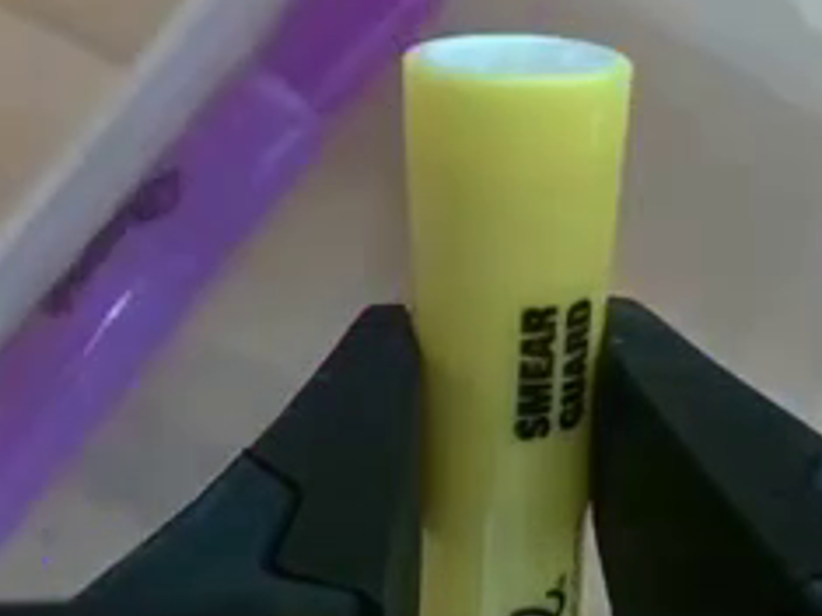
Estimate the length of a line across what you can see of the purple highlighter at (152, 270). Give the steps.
True size ~ 1.6 cm
Opposite edges: (103, 231), (193, 304)
Apparent size = sqrt((193 - 103)**2 + (304 - 231)**2) = 116 px
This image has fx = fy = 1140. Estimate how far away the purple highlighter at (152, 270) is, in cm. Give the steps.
Depth = focal length * true size / apparent size = 1140 * 1.6 / 116 = 15.7 cm
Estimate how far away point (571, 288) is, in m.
0.088
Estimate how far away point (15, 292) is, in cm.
17.1
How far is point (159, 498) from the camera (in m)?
0.178
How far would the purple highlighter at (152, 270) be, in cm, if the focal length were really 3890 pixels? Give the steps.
Depth = focal length * true size / apparent size = 3890 * 1.6 / 116 = 53.7 cm
